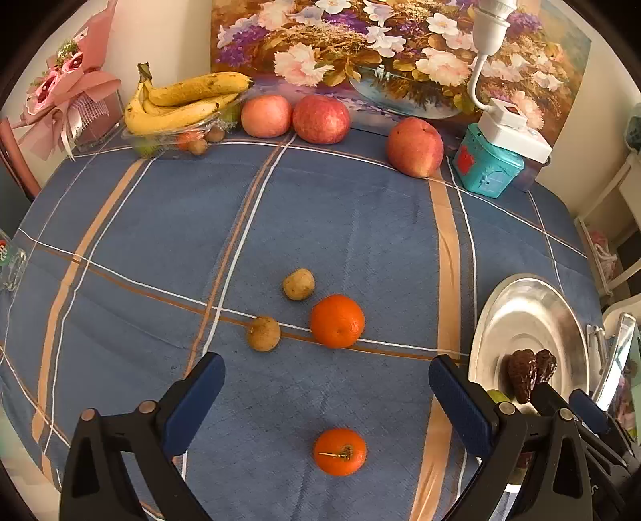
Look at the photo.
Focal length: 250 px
Starting at the middle of the photo, does the path to the teal box at x=486, y=169 head away from or towards the right border?
Answer:
Towards.
When resizing the outline of the small orange at x=339, y=449 to match the teal box at x=486, y=169, would a scale factor above 1 be an error?
Answer:
No.
Which of the teal box at x=486, y=169 or the small orange at x=339, y=449 could be photographed in full against the smaller backdrop?
Answer:
The small orange.
Measured horizontally, which side edge of the photo is a longer distance from the teal box at x=486, y=169: left or right?
Answer:
Left.
